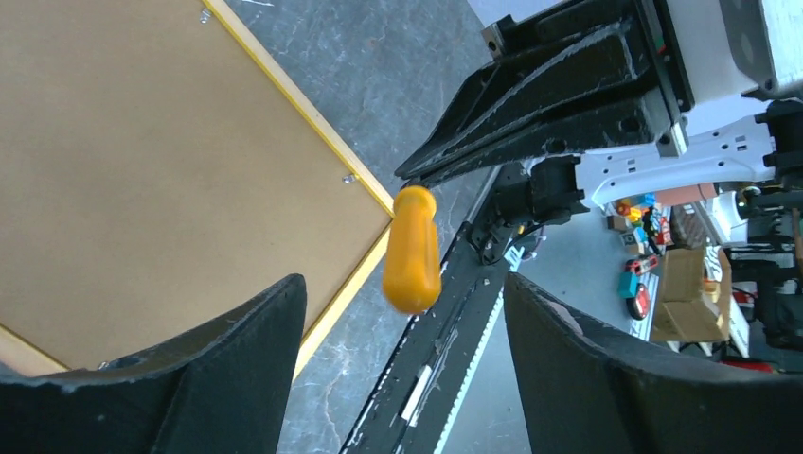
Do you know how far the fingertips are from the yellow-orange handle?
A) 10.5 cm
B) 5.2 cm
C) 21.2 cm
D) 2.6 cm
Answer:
D
